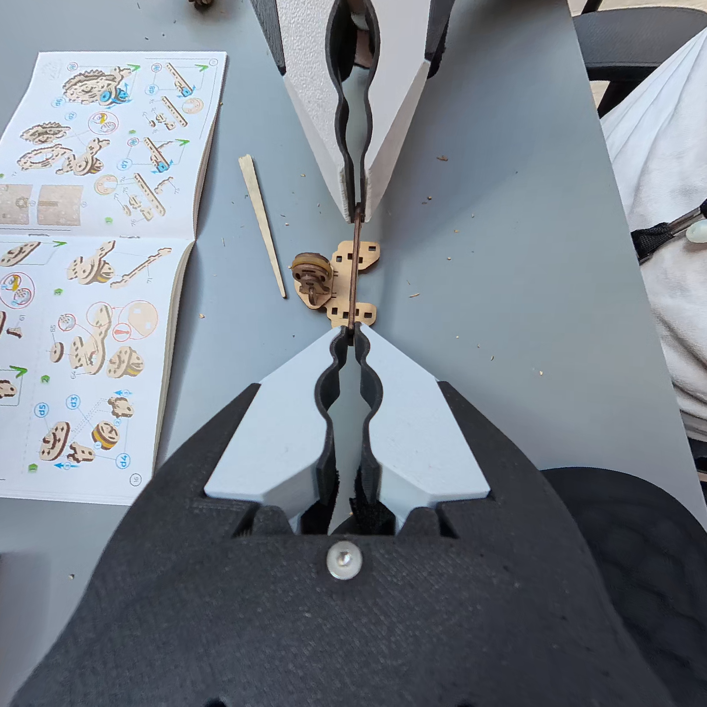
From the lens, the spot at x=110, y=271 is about 17.1 cm away.
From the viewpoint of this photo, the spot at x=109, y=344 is 16.4 cm away.
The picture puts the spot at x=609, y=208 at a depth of 18.4 cm.
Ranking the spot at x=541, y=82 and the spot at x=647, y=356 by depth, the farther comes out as the spot at x=541, y=82.
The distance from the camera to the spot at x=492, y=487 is 6.5 cm.
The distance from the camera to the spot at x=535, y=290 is 17.5 cm.
